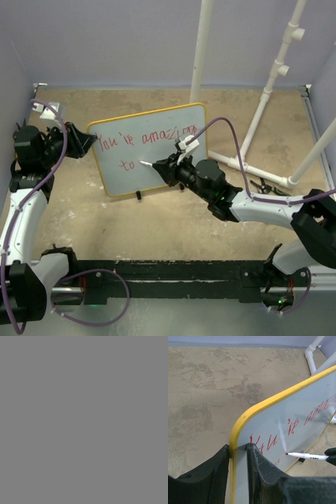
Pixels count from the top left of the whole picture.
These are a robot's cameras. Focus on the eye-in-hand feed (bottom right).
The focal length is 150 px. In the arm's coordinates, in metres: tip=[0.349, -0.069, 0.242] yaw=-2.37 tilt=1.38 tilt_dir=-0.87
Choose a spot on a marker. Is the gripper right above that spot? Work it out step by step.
Marker: pixel (307, 457)
Spot straight below the gripper: (240, 445)
Gap right in the image ≈ 0.158 m
Gap up in the image ≈ 0.029 m, ignoring height (the point only appears below the landing spot because of the viewpoint)
Image right, in the arm's axes = (cos(yaw), sin(yaw)) = (cos(-2.37), sin(-2.37)) = (-0.717, -0.697)
Image up, in the arm's axes = (-sin(yaw), cos(yaw)) = (0.697, -0.717)
Move = gap right × image right + gap up × image up = 0.158 × (-0.717, -0.697) + 0.029 × (0.697, -0.717) = (-0.093, -0.131) m
New position = tip + move = (0.349, -0.069) + (-0.093, -0.131) = (0.256, -0.200) m
Length of the move = √((-0.093)² + (-0.131)²) = 0.161 m
Lined up (within 0.02 m)? 0.161 ≥ 0.02, so no
